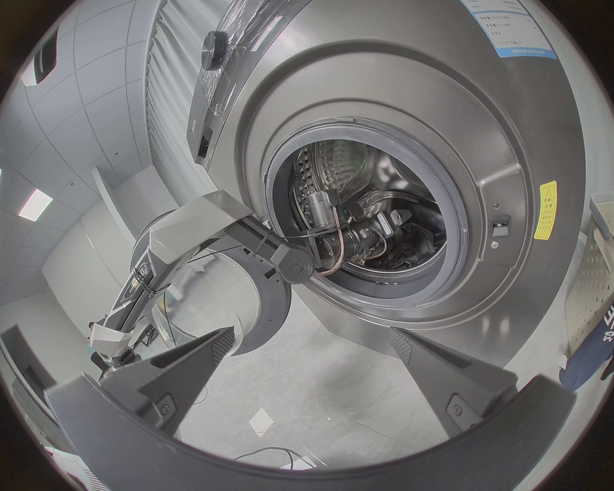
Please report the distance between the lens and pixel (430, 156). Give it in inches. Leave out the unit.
4.3
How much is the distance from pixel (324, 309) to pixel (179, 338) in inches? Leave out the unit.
17.5
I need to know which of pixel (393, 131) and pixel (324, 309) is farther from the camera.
pixel (324, 309)
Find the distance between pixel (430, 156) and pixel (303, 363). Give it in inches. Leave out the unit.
28.9
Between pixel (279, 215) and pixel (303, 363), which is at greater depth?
pixel (303, 363)
